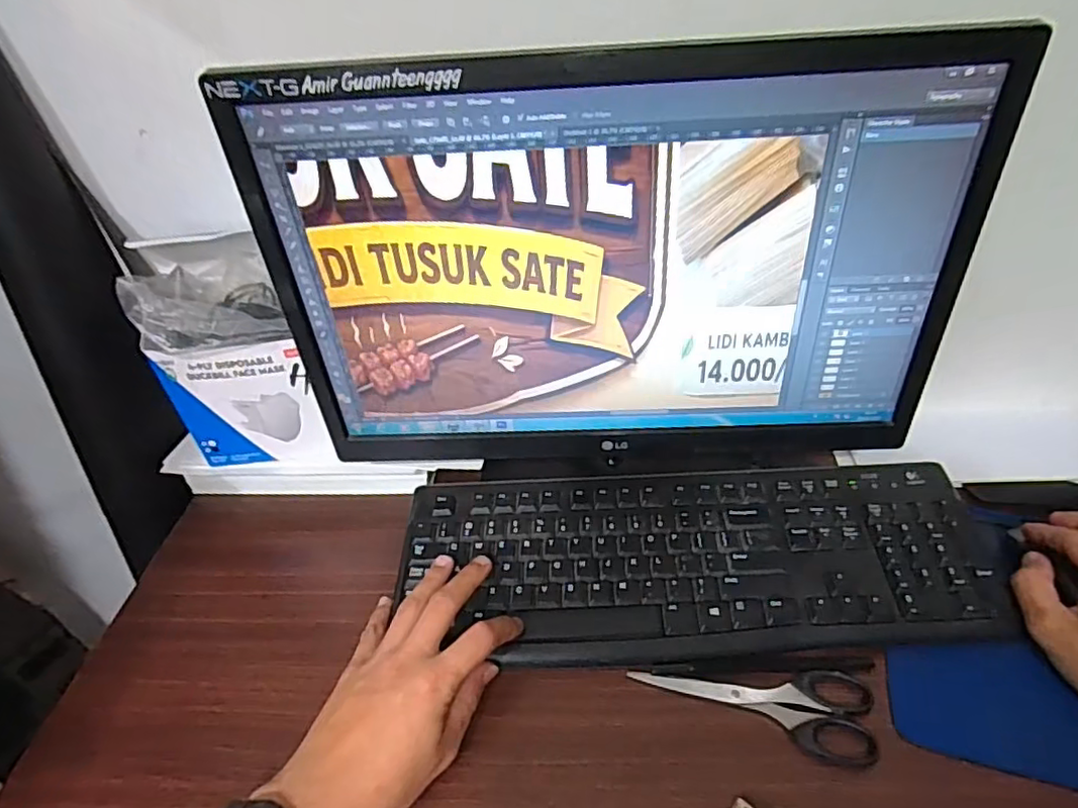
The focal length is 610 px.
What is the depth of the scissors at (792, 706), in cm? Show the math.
Edge pixels: (638, 671), (862, 768)
Physical span across the line of sight: about 15.7 cm
Apparent span = sqrt((862 - 638)^2 + (768 - 671)^2) = 244 px
Distance from the camera = focal length * physical span / apparent span = 610 * 15.7 / 244 = 39.2 cm
